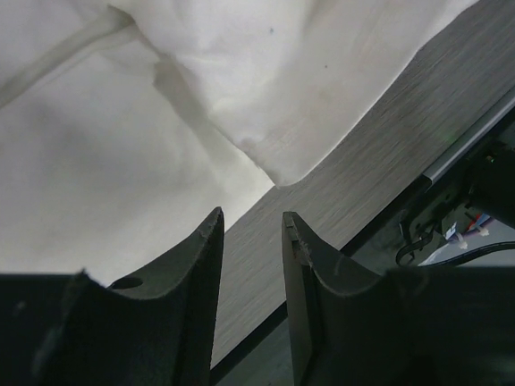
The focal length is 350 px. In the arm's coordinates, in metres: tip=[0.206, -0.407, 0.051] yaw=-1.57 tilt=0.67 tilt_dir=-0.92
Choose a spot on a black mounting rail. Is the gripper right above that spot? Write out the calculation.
Black mounting rail: at (512, 129)
Going straight down, the gripper lands at: (217, 182)
Error right in the picture ≈ 0.302 m
Error up in the picture ≈ -0.029 m (measured parallel to the ground, though from here the point appears above the landing spot)
Picture right, in the arm's axes = (cos(yaw), sin(yaw)) = (cos(-1.57), sin(-1.57)) = (0.001, -1.000)
Picture up, in the arm's axes = (-sin(yaw), cos(yaw)) = (1.000, 0.001)
Move = error right * picture right + error up * picture up = 0.302 * (0.001, -1.000) + (-0.029) * (1.000, 0.001) = (-0.029, -0.302) m
New position = tip + move = (0.206, -0.407) + (-0.029, -0.302) = (0.177, -0.709) m
Distance to move = sqrt((-0.029)^2 + (-0.302)^2) = 0.303 m
Lined up (within 0.02 m)? 0.303 >= 0.02, so no
